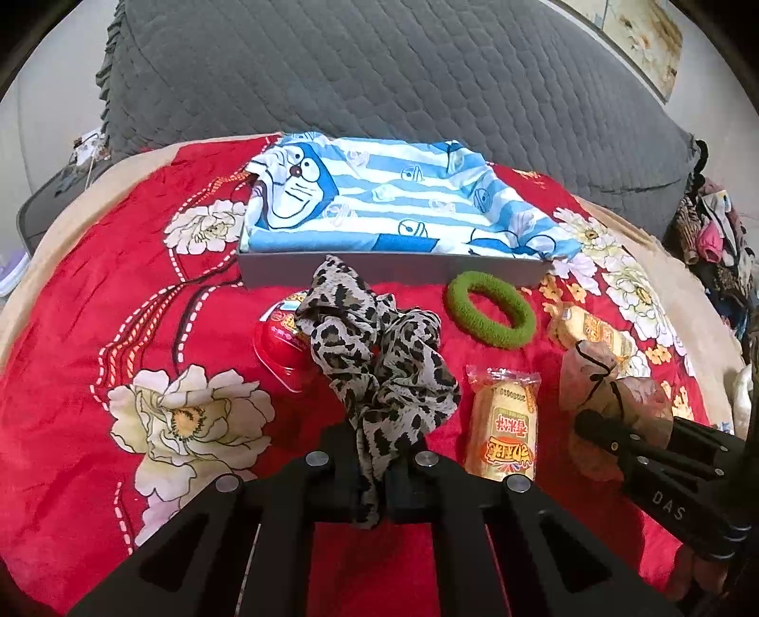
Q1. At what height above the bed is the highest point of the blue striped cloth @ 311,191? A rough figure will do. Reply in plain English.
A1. Its top is 0.04 metres up.

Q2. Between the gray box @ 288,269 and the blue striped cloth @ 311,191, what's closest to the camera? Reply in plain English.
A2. The gray box sits closer.

